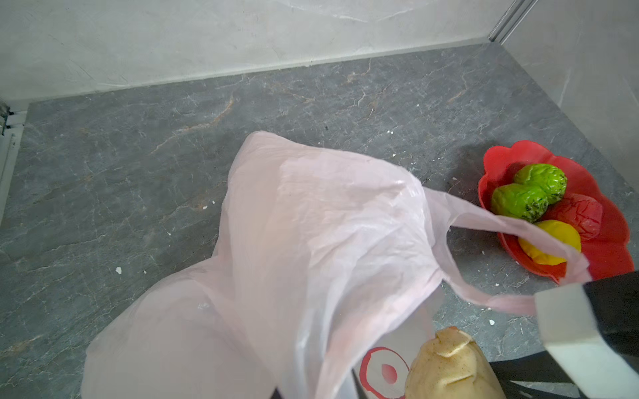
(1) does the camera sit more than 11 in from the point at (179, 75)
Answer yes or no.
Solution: Yes.
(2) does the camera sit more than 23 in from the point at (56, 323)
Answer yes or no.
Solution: No.
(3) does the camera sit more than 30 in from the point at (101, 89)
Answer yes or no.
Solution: No.
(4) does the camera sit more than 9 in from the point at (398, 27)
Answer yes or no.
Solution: Yes.
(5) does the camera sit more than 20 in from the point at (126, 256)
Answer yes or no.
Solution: No.
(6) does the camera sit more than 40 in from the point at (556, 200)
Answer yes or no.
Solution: No.
